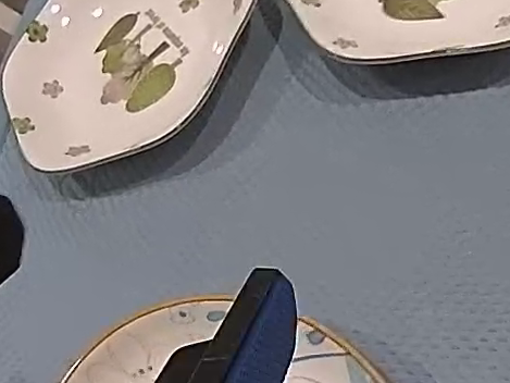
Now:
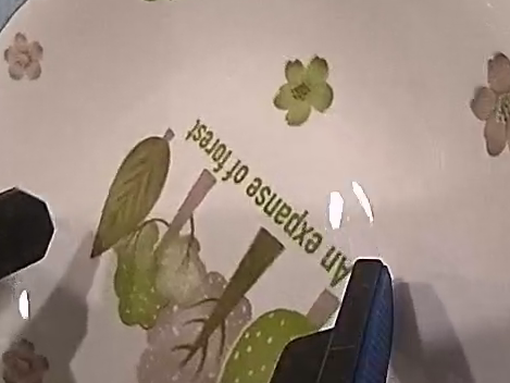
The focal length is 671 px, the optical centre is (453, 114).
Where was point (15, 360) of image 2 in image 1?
out of view
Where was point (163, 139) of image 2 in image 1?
out of view
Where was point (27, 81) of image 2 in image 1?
out of view
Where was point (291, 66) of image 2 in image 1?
out of view
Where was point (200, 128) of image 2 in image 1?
out of view
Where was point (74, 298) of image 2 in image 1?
out of view
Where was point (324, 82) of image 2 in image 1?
out of view
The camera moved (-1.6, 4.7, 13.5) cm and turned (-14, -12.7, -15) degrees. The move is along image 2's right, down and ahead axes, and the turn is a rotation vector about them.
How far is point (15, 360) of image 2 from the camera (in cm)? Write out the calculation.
Same point in image 1: out of view, so can't triangulate
Estimated depth ≈ 14.3 cm
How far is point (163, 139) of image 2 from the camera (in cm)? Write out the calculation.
Same point in image 1: out of view, so can't triangulate
Estimated depth ≈ 16.0 cm
